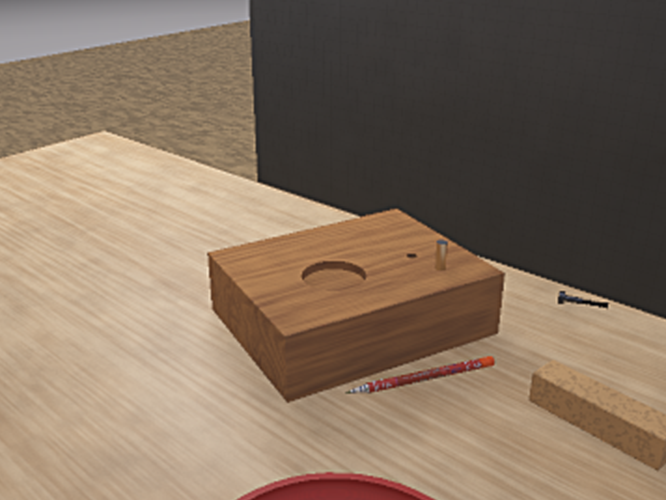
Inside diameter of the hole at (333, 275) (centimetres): 5.1
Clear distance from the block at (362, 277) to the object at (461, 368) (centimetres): 1.3
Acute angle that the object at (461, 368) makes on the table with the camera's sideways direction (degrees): 21
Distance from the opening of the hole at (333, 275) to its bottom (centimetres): 0.8
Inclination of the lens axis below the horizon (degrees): 26
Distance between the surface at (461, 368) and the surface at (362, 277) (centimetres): 10.4
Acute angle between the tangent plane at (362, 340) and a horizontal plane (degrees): 90
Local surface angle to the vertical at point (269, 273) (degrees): 90
